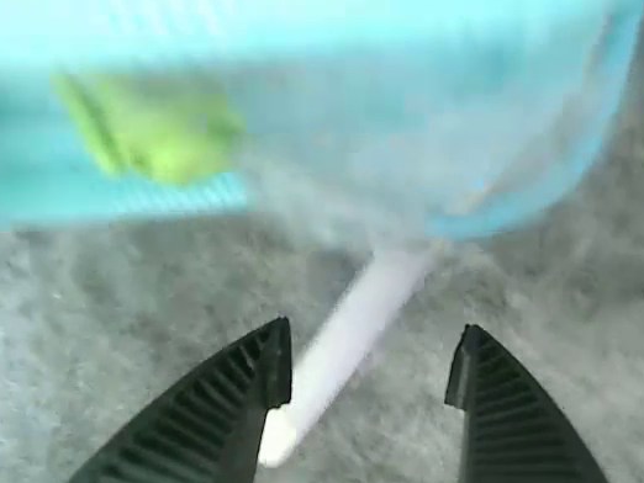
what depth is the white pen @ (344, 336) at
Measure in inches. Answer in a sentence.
The white pen @ (344, 336) is at a depth of 5.6 inches.
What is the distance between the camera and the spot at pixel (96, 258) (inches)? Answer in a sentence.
The distance from the camera to the spot at pixel (96, 258) is 5.8 inches.
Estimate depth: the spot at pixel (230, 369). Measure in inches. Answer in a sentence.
The z-distance from the camera to the spot at pixel (230, 369) is 4.4 inches.
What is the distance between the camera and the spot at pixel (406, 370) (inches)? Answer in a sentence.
From where the picture was taken, the spot at pixel (406, 370) is about 5.6 inches away.
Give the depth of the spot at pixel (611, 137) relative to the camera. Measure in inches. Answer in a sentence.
In camera coordinates, the spot at pixel (611, 137) has a depth of 4.8 inches.
